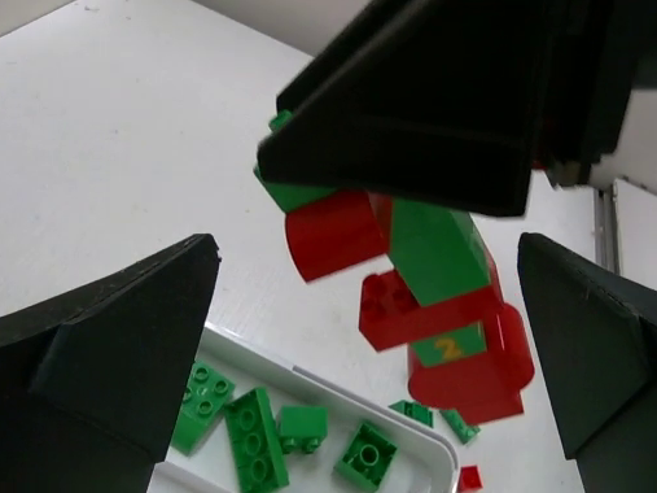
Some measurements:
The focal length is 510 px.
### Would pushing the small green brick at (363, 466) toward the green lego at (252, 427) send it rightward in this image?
no

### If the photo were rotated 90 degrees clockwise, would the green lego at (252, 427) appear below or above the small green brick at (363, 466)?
above

